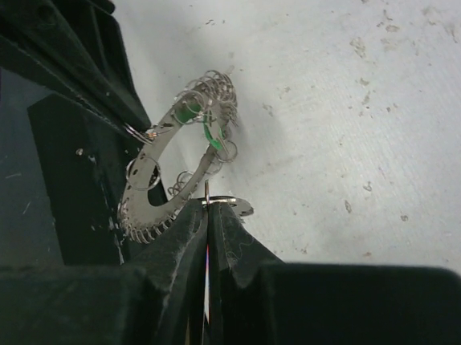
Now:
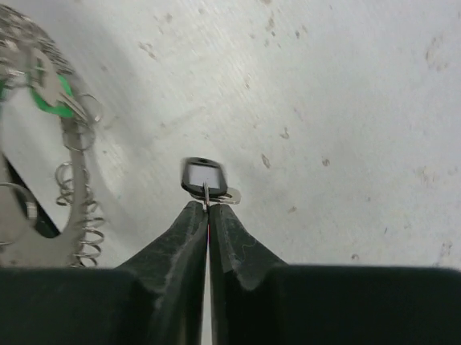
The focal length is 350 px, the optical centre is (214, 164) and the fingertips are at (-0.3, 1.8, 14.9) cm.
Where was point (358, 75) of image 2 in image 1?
[443, 146]
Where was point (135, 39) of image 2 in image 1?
[261, 102]
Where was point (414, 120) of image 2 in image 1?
out of view
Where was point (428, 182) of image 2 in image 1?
out of view
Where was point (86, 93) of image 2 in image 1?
[230, 140]
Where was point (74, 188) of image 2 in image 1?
[182, 188]
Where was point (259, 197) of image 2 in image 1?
[337, 236]
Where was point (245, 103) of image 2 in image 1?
[336, 157]
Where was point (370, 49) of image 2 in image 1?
[456, 126]
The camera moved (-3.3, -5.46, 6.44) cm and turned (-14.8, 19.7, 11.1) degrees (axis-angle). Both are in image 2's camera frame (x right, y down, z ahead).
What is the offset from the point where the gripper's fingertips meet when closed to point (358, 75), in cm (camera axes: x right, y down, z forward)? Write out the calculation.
In image 1: (443, 146)
Lens distortion: small
Corrected for the turn = (443, 146) rotated by (14.8, -19.7, -11.1) degrees = (291, 31)
Shift in x = 291 - 358 = -67 px
Pixels from centre = 291 - 214 = 77 px
Depth = (focal length × move right - pixels from centre × move ahead) / shift = (350 × (-3.3) - 77 × 6.44) / (-67) = (-1155 - 495.88) / (-67) = -1650.88 / (-67) = 24.6 cm
Right of the camera = (x - centre x) × depth / focal length = (358 - 214) × 24.6 / 350 = 10.1 cm
Down from the camera = (y - centre y) × depth / focal length = (75 - 164) × 24.6 / 350 = -6.3 cm
From the fingertips = (right, down, depth) - fingertips = (10.1, -6.3, 24.6) - (-0.3, 1.8, 14.9) = (10.4, -8.1, 9.7) cm
If I closed now, would that point be between the fingertips? no
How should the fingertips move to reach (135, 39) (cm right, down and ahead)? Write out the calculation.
In image 1: (261, 102)
Lens distortion: small
Corrected for the turn = (261, 102) rotated by (14.8, -19.7, -11.1) degrees = (114, 3)
Shift in y = 3 - 39 = -36 px
Pixels from centre = 3 - 164 = -161 px
Depth = (focal length × move down - pixels from centre × move ahead) / shift = (350 × (-5.46) - (-161) × 6.44) / (-36) = (-1911 - (-1036.84)) / (-36) = -874.16 / (-36) = 24.3 cm
Right of the camera = (x - centre x) × depth / focal length = (135 - 214) × 24.3 / 350 = -5.5 cm
Down from the camera = (y - centre y) × depth / focal length = (39 - 164) × 24.3 / 350 = -8.7 cm
From the fingertips = (right, down, depth) - fingertips = (-5.5, -8.7, 24.3) - (-0.3, 1.8, 14.9) = (-5.2, -10.5, 9.4) cm
If I closed now, would that point be between the fingertips? no
